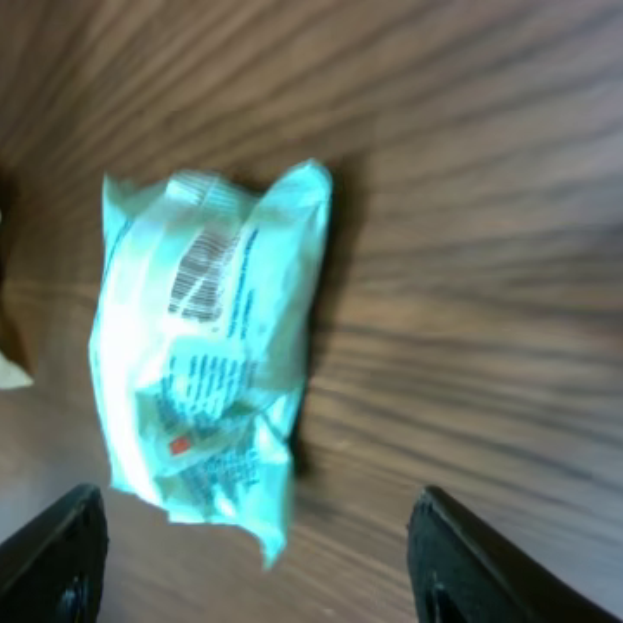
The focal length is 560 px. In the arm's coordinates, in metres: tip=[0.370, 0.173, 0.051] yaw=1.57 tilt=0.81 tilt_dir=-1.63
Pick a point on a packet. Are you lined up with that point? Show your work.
Packet: pixel (215, 250)
Where the gripper would land if lowered straight down: (439, 389)
Gap right in the image ≈ -0.045 m
Gap up in the image ≈ 0.031 m
Image right, in the arm's axes = (cos(yaw), sin(yaw)) = (cos(1.57), sin(1.57)) = (0.001, 1.000)
Image up, in the arm's axes = (-sin(yaw), cos(yaw)) = (-1.000, 0.001)
Move = gap right * image right + gap up * image up = -0.045 * (0.001, 1.000) + 0.031 * (-1.000, 0.001) = (-0.031, -0.045) m
Goal = tip + move = (0.370, 0.173) + (-0.031, -0.045) = (0.339, 0.128) m
Length of the move = sqrt((-0.031)^2 + (-0.045)^2) = 0.055 m
Lined up (within 0.02 m)? 0.055 >= 0.02, so no
